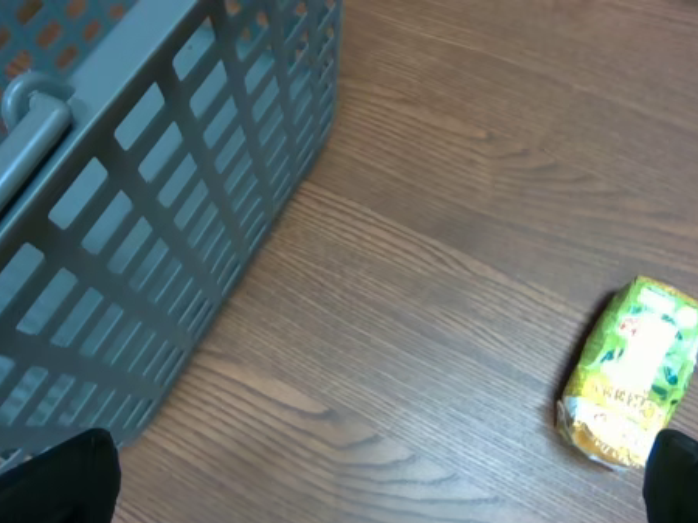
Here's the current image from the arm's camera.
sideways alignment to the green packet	right 176 mm
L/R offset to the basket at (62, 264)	left 111 mm
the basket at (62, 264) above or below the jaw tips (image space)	above
